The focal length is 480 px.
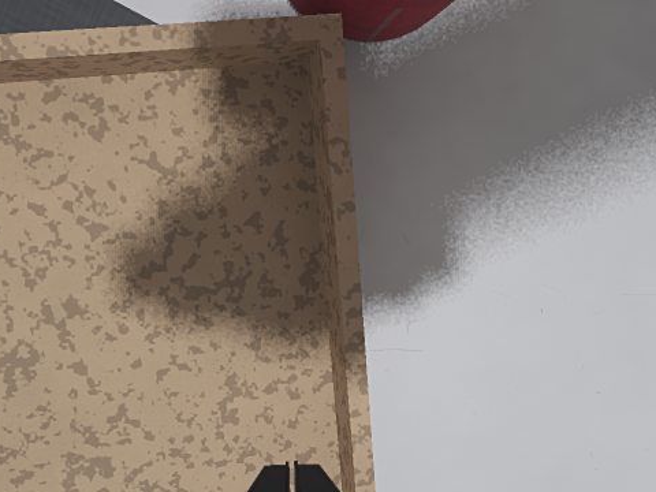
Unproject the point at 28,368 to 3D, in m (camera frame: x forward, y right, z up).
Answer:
(0.149, -0.098, -0.040)

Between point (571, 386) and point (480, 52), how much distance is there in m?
0.129

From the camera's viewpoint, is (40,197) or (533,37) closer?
(40,197)

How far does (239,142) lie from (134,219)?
1.64 inches

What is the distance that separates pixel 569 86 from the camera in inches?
6.91

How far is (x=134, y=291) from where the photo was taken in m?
0.153

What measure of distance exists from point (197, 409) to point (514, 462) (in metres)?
0.124

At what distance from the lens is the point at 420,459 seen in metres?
0.185

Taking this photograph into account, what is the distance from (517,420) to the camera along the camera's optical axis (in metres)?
0.191

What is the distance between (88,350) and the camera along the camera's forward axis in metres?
0.152

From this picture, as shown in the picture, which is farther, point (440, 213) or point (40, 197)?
point (440, 213)

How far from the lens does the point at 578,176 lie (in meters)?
0.181

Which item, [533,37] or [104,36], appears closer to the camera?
[104,36]

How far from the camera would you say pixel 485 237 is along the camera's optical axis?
178mm

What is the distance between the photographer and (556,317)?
18.8cm

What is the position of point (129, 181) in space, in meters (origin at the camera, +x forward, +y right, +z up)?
(0.147, -0.063, 0.021)

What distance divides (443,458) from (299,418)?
60 mm
